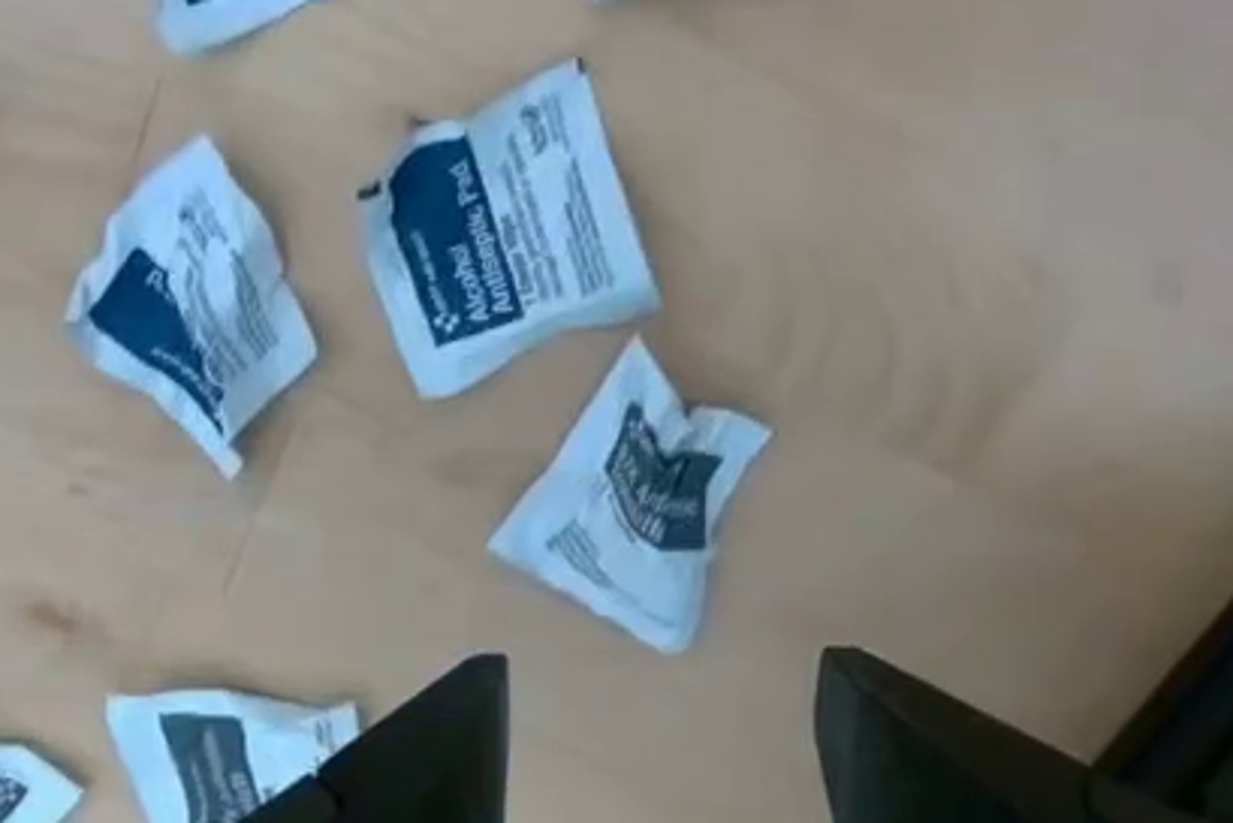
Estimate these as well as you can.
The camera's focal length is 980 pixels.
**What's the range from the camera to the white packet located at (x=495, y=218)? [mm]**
177

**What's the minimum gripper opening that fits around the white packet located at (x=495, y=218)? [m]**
0.049

